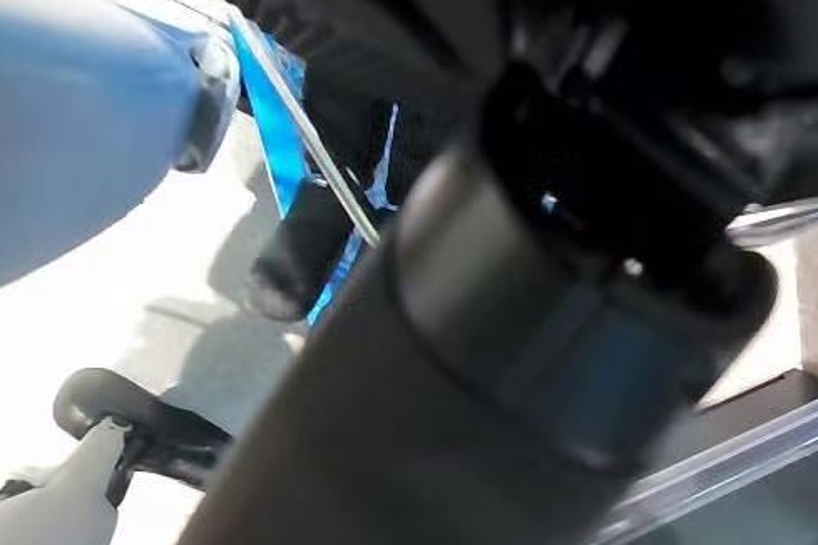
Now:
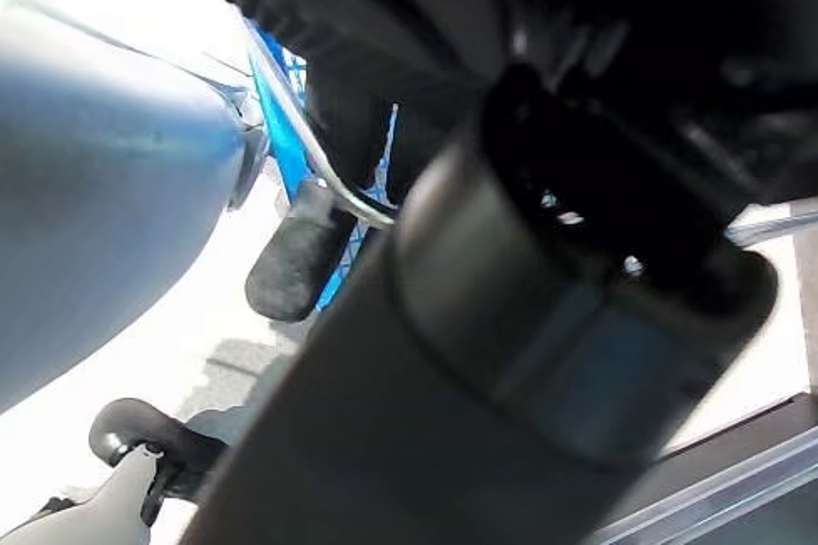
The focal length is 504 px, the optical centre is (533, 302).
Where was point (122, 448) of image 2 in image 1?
[88, 421]
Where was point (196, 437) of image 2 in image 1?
[169, 409]
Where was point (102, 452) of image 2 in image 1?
[67, 423]
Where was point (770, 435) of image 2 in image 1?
[761, 411]
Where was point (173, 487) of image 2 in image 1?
[143, 461]
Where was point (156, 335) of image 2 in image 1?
[122, 302]
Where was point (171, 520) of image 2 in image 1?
[142, 496]
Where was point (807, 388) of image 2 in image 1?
[799, 364]
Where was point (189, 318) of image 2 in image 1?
[157, 285]
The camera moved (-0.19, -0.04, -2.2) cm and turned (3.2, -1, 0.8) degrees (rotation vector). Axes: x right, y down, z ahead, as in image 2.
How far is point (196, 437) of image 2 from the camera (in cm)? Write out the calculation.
Match in image 1: (169, 409)
Lens distortion: small
Corrected for the turn = (169, 409) rotated by (-3.2, 1, -0.8) degrees = (179, 442)
Parallax in x = 179 − 196 = -17 px
Pixels from centre = 179 − 533 = -354 px
Depth = (focal length × move right − pixels from centre × move ahead) / parallax = (504 × (-0.19) − (-354) × (-2.2)) / (-17) = (-95.76 − 778.8) / (-17) = -874.56 / (-17) = 51.4 cm
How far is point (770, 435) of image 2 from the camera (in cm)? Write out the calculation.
Match in image 1: (761, 411)
Lens distortion: small
Corrected for the turn = (761, 411) rotated by (-3.2, 1, -0.8) degrees = (777, 439)
Parallax in x = 777 − 770 = 7 px, too small to triangulate
Estimated depth ≈ 65.6 cm
